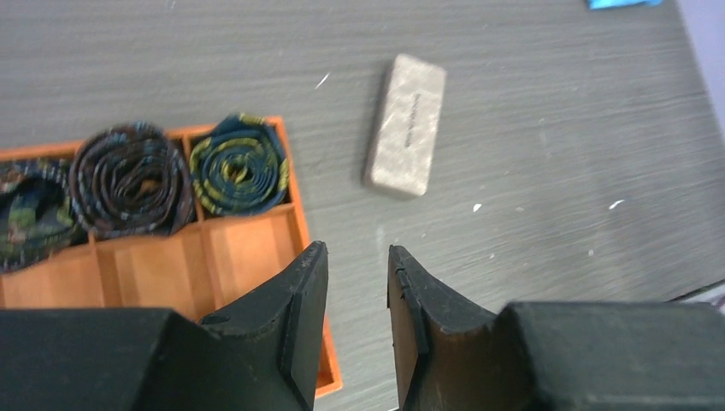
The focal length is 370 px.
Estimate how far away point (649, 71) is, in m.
0.599
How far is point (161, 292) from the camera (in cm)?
34.1
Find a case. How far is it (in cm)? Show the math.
Pixel: (407, 125)
Edge pixels: (379, 119), (436, 131)
Span in the image = √((436 - 379)² + (131 - 119)²) = 58 px
Actual span ≈ 6.9 cm
Distance = focal length · actual span / span in the image = 370 · 6.9 / 58 = 44.0 cm
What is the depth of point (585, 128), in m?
0.536
